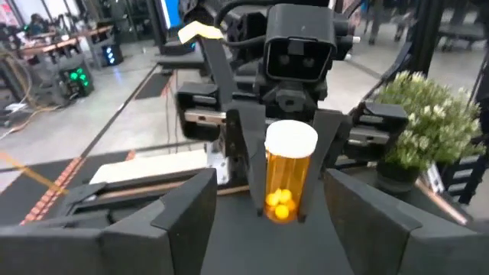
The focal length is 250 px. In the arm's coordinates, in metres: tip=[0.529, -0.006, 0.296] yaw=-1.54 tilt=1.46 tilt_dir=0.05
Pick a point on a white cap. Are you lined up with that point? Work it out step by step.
White cap: at (291, 140)
Where the gripper would land, going straight down: below the image
Offset right in the image ≈ 0.014 m
Offset up in the image ≈ 0.021 m
Image right, in the arm's axes = (cos(yaw), sin(yaw)) = (cos(-1.54), sin(-1.54)) = (0.031, -1.000)
Image up, in the arm's axes = (-sin(yaw), cos(yaw)) = (1.000, 0.031)
Move = offset right × image right + offset up × image up = 0.014 × (0.031, -1.000) + 0.021 × (1.000, 0.031) = (0.021, -0.013) m
Target = tip + move = (0.529, -0.006) + (0.021, -0.013) = (0.550, -0.019) m
Distance to move = √(0.021² + (-0.013)²) = 0.025 m
Lined up (within 0.02 m)? 0.025 ≥ 0.02, so no
